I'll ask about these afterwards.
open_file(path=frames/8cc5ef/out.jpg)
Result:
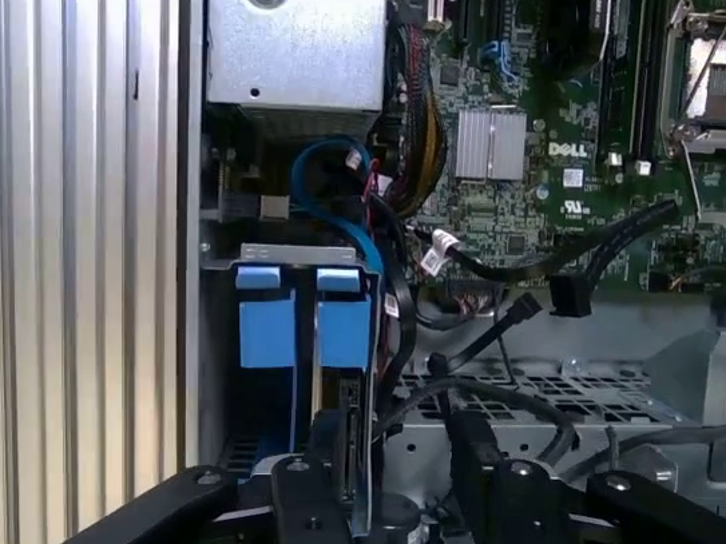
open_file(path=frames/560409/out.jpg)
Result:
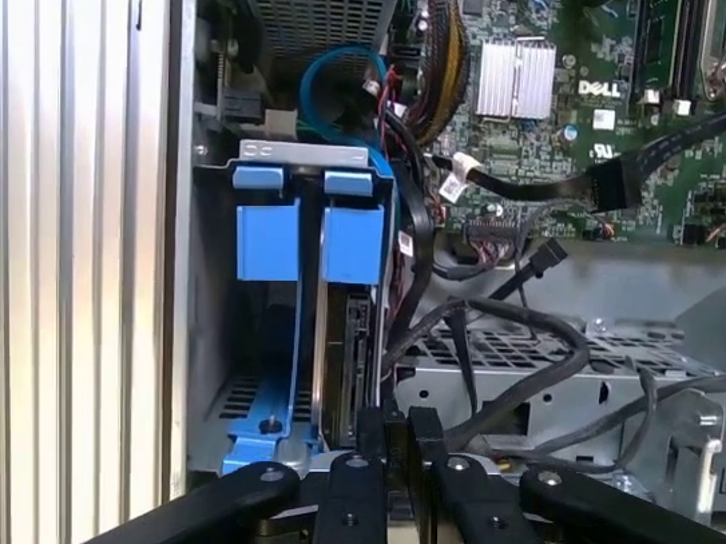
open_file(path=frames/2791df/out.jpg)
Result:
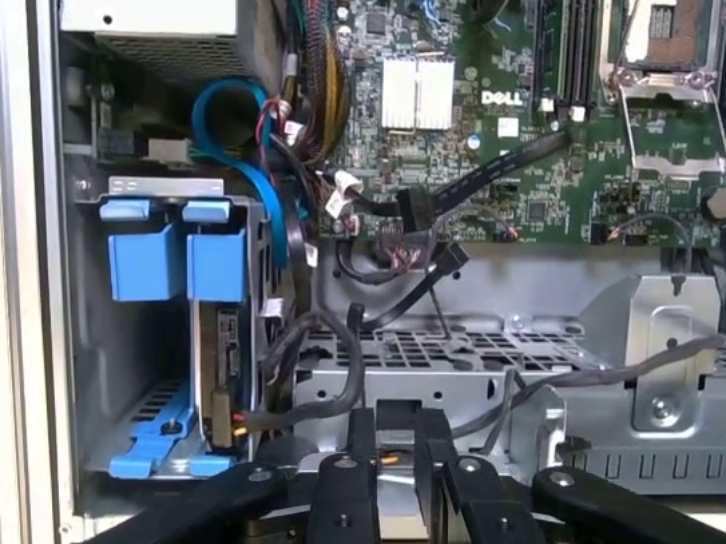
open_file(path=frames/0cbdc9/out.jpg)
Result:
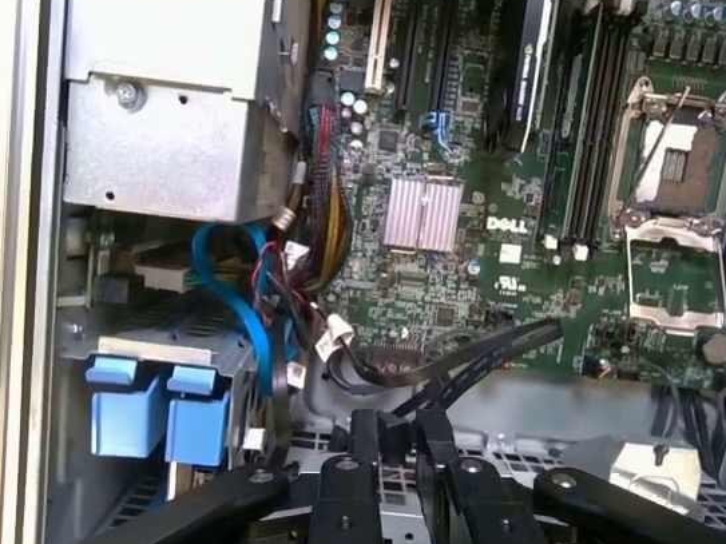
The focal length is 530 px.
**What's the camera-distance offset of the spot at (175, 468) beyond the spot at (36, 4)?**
4.5 centimetres

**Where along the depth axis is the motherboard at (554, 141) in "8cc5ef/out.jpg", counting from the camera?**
34.3 centimetres

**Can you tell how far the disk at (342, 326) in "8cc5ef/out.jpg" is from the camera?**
20.6 centimetres

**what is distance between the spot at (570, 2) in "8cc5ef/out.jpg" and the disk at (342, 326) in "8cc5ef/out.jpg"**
22.0 centimetres

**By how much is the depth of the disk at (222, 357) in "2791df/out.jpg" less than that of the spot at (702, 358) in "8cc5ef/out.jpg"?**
7.5 centimetres

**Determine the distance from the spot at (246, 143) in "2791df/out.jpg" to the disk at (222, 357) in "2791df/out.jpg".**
12.1 centimetres

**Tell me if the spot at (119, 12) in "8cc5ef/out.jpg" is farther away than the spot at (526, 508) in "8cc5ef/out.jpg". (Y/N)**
Y

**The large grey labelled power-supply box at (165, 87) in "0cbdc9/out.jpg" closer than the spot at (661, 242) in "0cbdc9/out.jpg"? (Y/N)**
Y

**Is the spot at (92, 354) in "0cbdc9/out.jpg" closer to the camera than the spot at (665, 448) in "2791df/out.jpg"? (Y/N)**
Y

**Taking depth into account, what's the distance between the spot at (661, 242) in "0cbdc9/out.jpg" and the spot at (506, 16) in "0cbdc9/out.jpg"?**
17.4 centimetres

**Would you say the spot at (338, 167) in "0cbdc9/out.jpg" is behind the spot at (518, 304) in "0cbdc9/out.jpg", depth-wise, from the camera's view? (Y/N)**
N

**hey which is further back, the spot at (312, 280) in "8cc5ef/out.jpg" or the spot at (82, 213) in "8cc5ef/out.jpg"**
The spot at (82, 213) in "8cc5ef/out.jpg"

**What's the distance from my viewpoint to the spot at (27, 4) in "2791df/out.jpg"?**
17.5 centimetres

